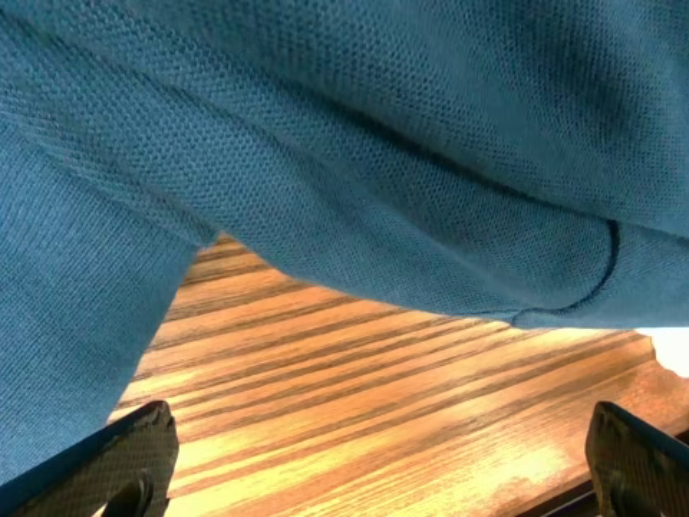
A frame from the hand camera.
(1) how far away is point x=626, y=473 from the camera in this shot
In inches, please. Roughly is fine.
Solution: 3 inches.
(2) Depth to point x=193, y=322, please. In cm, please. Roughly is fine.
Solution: 13 centimetres.
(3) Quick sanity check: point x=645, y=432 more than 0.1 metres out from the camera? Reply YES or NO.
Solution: NO.
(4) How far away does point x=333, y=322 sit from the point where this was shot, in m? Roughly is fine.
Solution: 0.14 metres.
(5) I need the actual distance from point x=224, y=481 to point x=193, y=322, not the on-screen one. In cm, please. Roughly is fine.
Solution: 6 centimetres.
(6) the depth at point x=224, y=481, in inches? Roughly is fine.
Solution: 6 inches.
